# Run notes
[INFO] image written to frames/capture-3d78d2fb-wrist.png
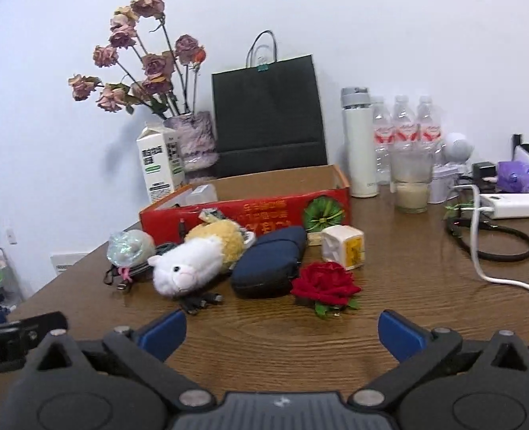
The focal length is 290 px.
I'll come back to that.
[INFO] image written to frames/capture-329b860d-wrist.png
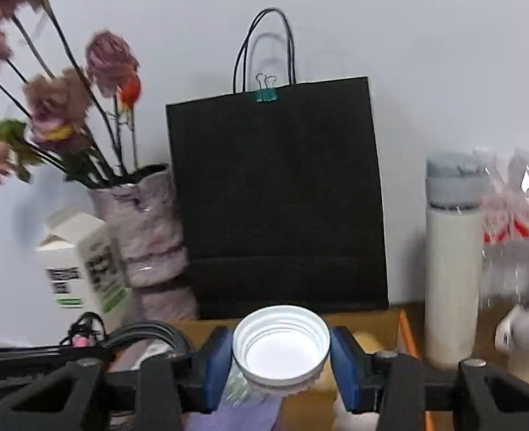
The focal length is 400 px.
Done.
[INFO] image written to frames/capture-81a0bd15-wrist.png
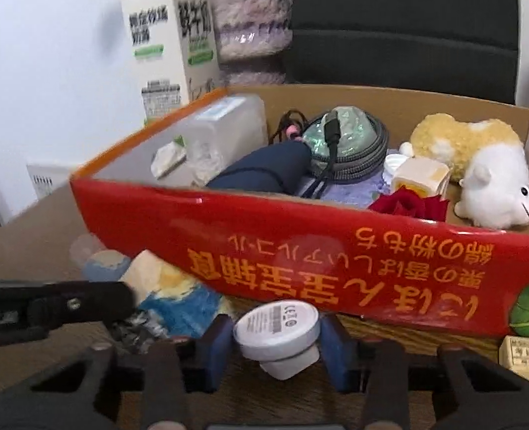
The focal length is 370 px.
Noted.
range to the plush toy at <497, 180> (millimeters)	217
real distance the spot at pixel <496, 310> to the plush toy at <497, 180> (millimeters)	115
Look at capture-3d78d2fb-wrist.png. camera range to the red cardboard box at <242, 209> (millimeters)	414
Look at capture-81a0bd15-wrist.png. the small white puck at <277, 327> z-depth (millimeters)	138
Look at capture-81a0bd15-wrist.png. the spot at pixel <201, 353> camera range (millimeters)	97
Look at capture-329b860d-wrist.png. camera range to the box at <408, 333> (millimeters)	373
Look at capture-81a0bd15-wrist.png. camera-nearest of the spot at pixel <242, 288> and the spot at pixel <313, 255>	spot at pixel <313, 255>
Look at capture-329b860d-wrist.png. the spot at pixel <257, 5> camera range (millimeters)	500
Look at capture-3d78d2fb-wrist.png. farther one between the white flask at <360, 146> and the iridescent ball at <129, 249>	white flask
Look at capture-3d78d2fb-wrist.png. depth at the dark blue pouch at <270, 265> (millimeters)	282
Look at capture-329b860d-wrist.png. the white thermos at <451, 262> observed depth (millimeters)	375
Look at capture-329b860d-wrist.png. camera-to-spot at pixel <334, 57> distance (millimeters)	499
